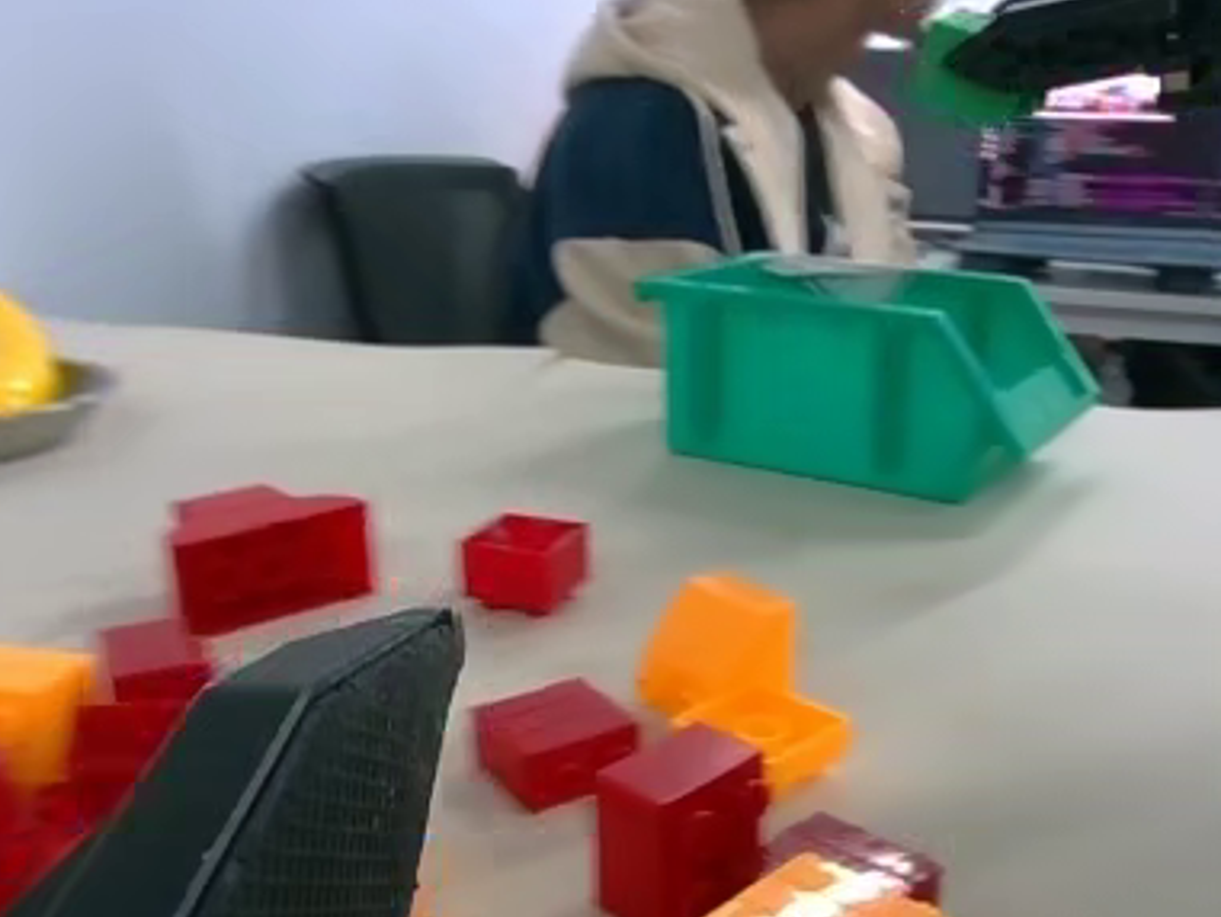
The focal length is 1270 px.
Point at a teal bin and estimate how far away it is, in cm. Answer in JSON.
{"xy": [863, 370], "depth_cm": 57.0}
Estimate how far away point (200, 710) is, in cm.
7.4
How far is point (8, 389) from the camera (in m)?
0.568
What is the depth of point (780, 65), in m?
0.965
